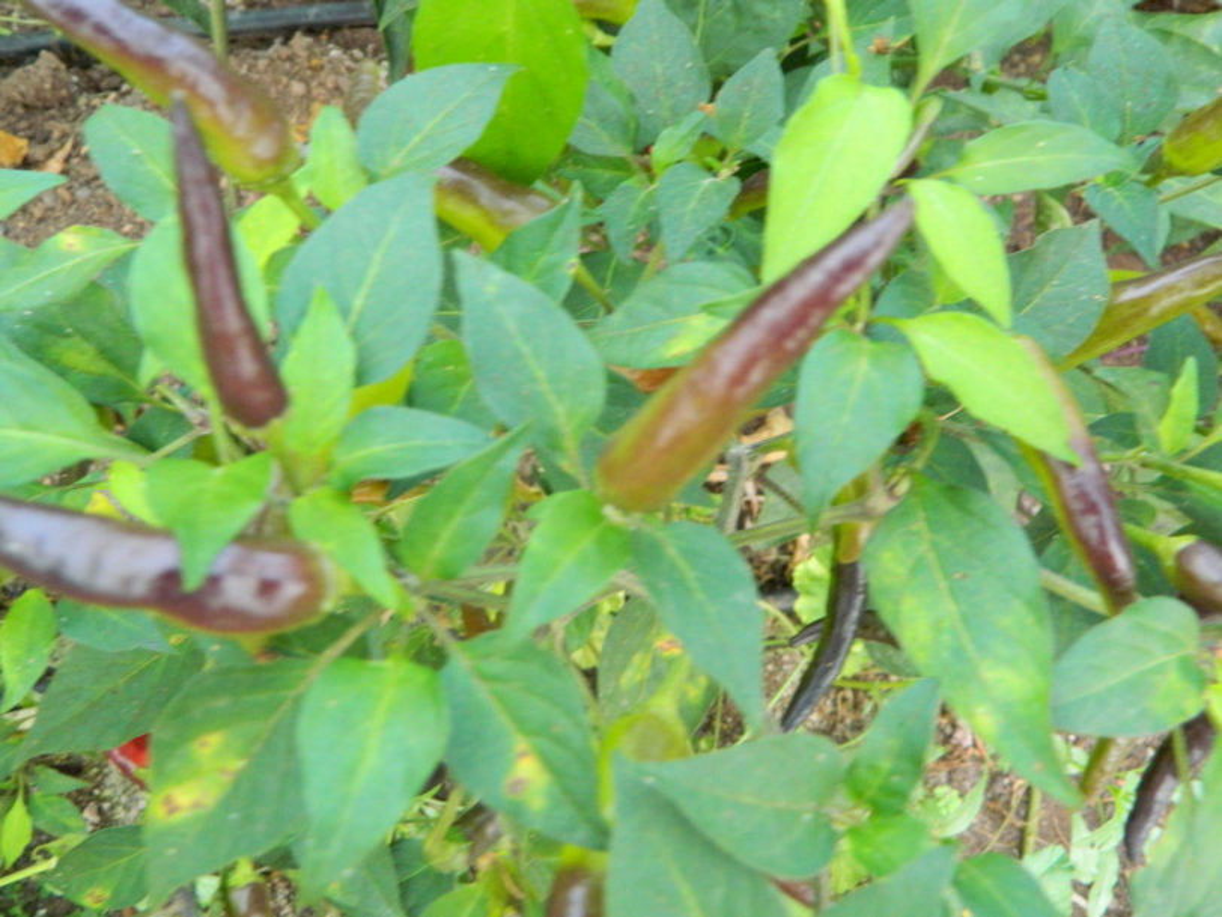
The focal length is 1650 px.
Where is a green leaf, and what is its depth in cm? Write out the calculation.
Pixel: (972, 618)
Opposite edges: (912, 488), (1066, 801)
Span in the image = √((1066 − 912)² + (801 − 488)²) = 349 px
True span ≈ 7.5 cm
Distance = focal length × true span ÷ span in the image = 1650 × 7.5 ÷ 349 = 35.5 cm
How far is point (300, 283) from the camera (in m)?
0.333
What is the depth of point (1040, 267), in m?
0.394
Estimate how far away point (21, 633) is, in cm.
39.2
